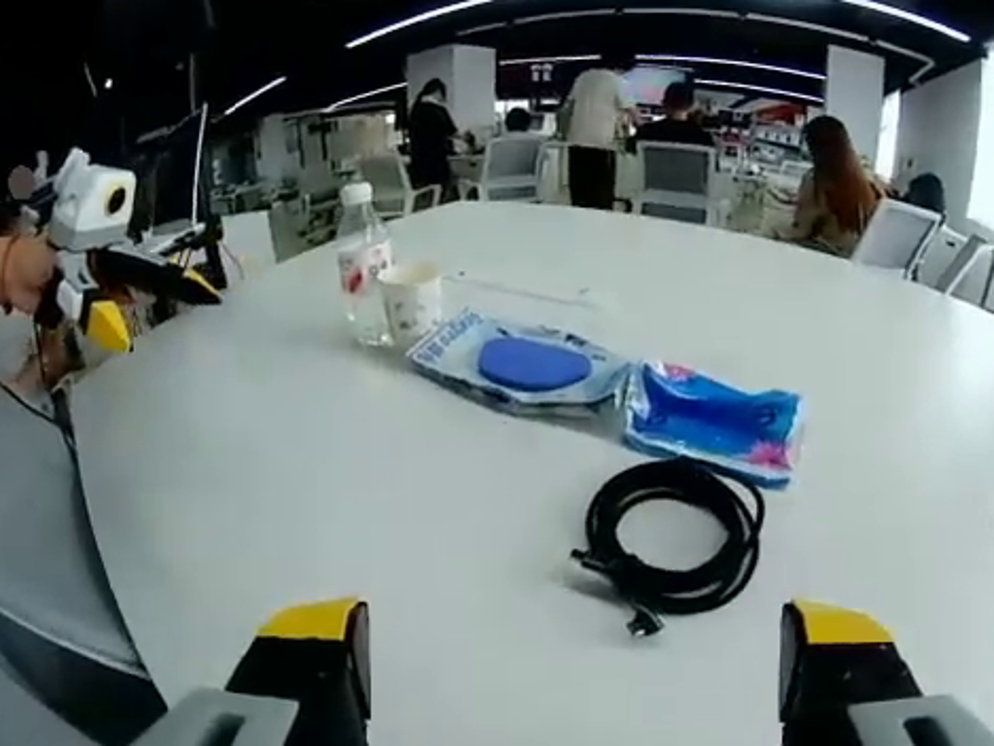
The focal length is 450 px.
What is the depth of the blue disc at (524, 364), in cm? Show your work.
Physical size: about 11.0 cm
Edges: (477, 357), (590, 374)
Size in pixels = sqrt((590 - 477)^2 + (374 - 357)^2) = 114 px
Distance from the camera = focal length * physical size / size in pixels = 450 * 11.0 / 114 = 43.4 cm
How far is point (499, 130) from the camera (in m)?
2.765
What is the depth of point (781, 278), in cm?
69.3
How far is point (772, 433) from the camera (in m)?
0.322
